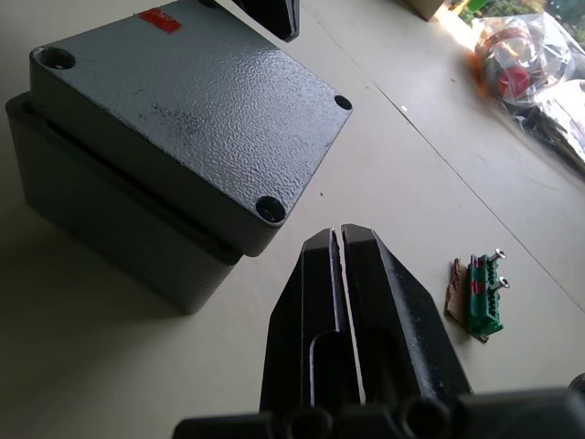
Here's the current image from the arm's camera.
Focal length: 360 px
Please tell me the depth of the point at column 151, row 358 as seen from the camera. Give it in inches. Estimated at 4.4in.
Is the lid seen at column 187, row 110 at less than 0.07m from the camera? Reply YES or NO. NO
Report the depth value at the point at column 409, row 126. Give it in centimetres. 30.2cm from the camera.
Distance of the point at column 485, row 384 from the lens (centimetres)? Depth: 18.2cm.
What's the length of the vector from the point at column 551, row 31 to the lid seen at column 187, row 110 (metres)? My estimate is 0.544m.
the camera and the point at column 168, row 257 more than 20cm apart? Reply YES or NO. NO
